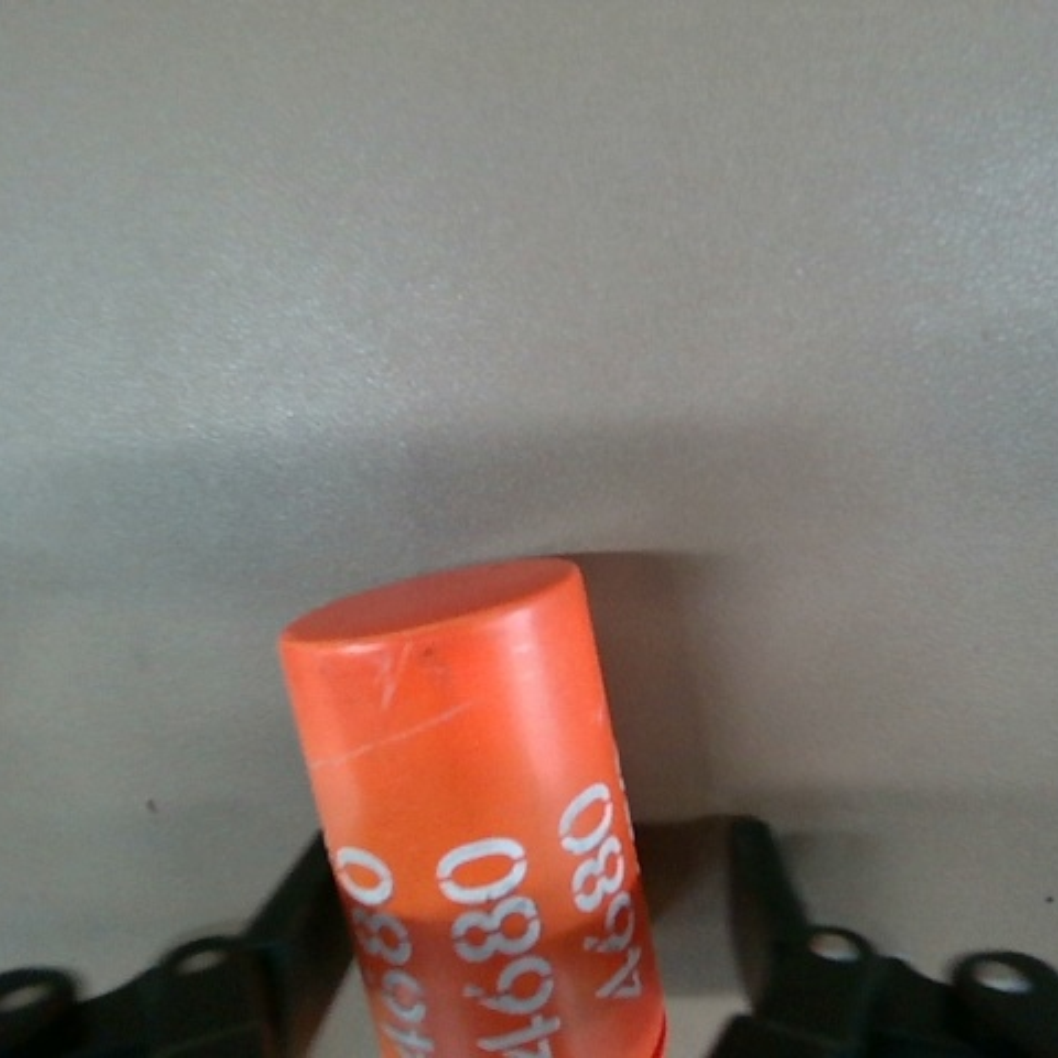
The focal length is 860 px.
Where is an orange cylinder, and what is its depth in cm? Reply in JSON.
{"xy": [448, 699], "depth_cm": 11.2}
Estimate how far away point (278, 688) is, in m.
0.163
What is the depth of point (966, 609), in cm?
13.7
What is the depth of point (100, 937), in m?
0.183
